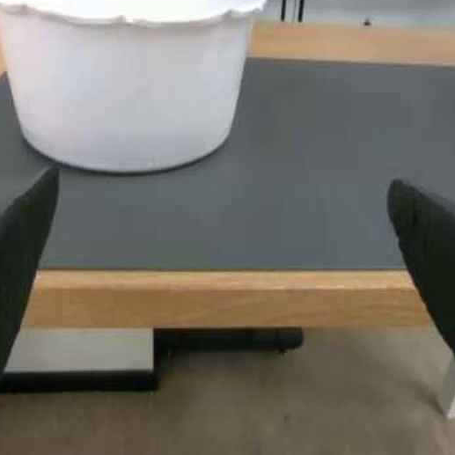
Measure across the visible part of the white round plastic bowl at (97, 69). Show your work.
Real size: about 18.4 cm
Opposite edges: (7, 69), (242, 69)
Apparent size = 242 - 7 = 235 px
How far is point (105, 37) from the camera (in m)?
0.278
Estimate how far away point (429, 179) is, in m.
0.357
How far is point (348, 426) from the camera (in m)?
1.115
